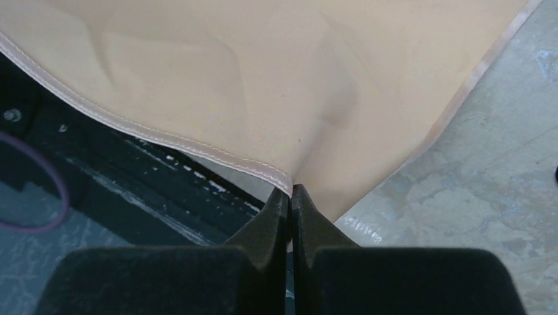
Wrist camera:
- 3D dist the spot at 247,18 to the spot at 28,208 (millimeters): 325
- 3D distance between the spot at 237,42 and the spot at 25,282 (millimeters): 380
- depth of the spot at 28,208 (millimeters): 369
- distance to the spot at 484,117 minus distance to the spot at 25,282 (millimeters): -109
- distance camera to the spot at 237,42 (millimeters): 270
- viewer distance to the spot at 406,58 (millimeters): 276
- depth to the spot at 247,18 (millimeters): 271
